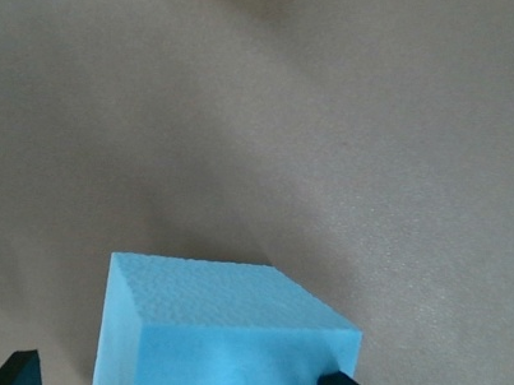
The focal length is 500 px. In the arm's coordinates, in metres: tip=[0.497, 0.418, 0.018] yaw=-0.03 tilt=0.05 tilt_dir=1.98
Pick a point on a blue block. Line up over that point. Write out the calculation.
Blue block: at (213, 355)
Where the gripper would land: (186, 357)
Gap right in the picture ≈ 0.010 m
Gap up in the picture ≈ 0.018 m
Picture right, in the arm's axes = (cos(yaw), sin(yaw)) = (cos(-0.03), sin(-0.03)) = (1.000, -0.030)
Picture up, in the arm's axes = (-sin(yaw), cos(yaw)) = (0.030, 1.000)
Move = gap right · picture right + gap up · picture up = 0.010 · (1.000, -0.030) + 0.018 · (0.030, 1.000) = (0.011, 0.018) m
New position = tip + move = (0.497, 0.418) + (0.011, 0.018) = (0.508, 0.436) m
Distance to move = √(0.011² + 0.018²) = 0.021 m
Already lined up (within 0.02 m)? 0.021 ≥ 0.02, so no
